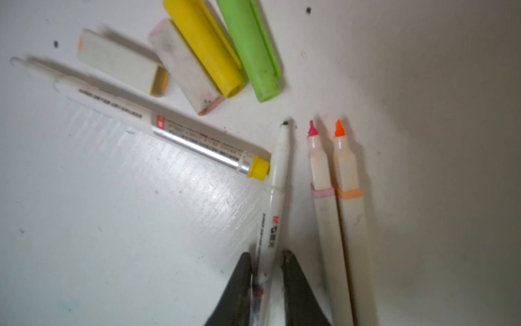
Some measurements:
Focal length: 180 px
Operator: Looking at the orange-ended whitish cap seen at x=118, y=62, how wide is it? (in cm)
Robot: Approximately 1.3 centimeters.
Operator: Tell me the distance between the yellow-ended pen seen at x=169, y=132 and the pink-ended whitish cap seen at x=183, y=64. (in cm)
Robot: Approximately 2.8 centimeters.
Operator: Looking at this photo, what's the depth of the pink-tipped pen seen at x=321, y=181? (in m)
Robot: Approximately 0.078 meters.
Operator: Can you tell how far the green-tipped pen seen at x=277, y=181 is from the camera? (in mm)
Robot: Approximately 82 millimeters.
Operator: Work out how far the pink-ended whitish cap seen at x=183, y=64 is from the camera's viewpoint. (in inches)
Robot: Approximately 3.0 inches.
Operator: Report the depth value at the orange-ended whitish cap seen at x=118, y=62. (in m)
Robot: Approximately 0.079 meters.
